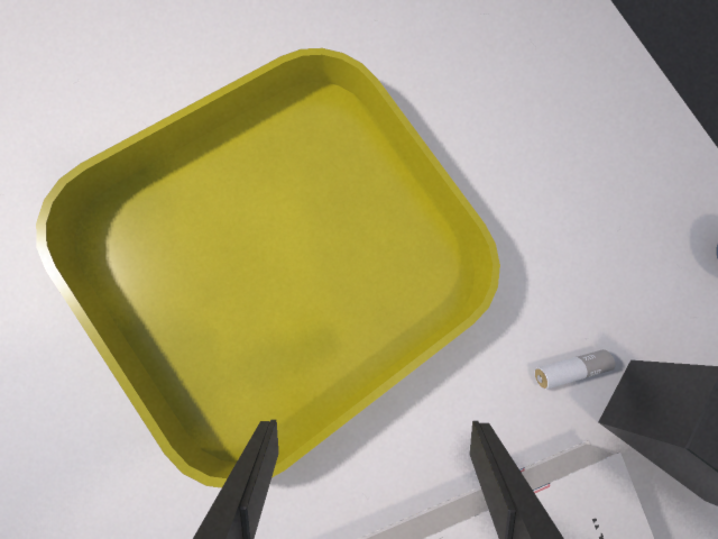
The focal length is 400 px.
(1) what depth is the tray located at (267, 259) at
Give it in meters.
Solution: Around 0.256 metres.
(2) Give me the range from the camera to the box located at (670, 420). Give it in meters.
Solution: Around 0.222 metres.
(3) How far off is the battery located at (574, 368) from whoever took this picture? Give it in meters.
Solution: Around 0.257 metres.
(4) Work out how far the point at (64, 210) is from the camera's viewpoint. Give it in meters.
Solution: Around 0.230 metres.
